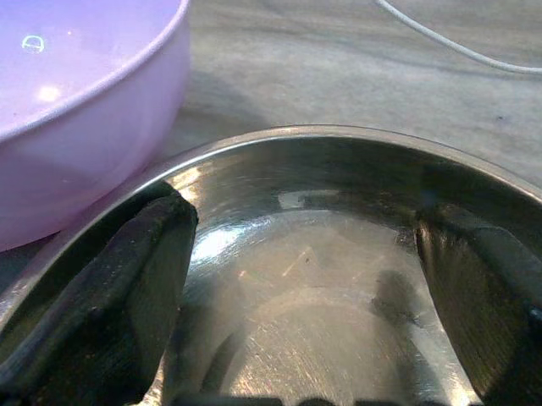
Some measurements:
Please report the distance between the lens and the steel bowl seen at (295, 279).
approximately 11.2 cm
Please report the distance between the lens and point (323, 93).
approximately 16.8 cm
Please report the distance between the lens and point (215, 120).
approximately 15.5 cm
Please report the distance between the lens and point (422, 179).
approximately 10.5 cm
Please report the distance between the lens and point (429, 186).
approximately 10.5 cm
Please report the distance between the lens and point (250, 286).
approximately 11.1 cm
